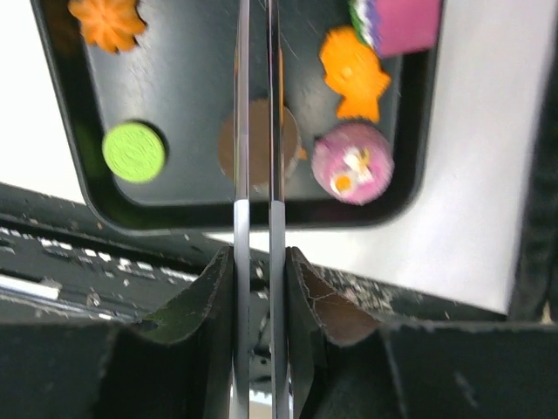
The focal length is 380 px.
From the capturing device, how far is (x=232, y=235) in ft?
1.018

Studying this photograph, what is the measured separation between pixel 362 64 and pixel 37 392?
0.801 ft

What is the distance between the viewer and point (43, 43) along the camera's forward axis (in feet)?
0.733

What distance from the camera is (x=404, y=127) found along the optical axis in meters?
0.264

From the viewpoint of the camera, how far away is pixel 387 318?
35.6 centimetres

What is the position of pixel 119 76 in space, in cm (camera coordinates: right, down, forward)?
(-10.9, -9.1, 25.4)

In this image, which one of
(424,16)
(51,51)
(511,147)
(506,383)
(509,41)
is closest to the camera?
(506,383)

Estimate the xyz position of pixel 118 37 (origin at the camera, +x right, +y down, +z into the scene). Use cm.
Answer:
(-10.3, -11.0, 23.7)

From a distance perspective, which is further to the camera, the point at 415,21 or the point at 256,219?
the point at 256,219

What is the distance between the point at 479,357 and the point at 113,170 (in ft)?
0.918

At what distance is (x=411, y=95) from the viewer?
251mm

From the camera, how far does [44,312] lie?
1.082 feet

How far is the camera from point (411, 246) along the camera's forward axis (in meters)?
0.312

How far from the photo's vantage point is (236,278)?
12.7 cm

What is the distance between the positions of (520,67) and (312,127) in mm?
143

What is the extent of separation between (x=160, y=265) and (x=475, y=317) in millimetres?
293

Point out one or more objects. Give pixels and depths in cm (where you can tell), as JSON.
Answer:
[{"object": "black tray", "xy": [177, 97], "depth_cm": 26.0}, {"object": "brown disc", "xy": [225, 144]}]

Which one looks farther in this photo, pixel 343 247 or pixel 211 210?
pixel 343 247
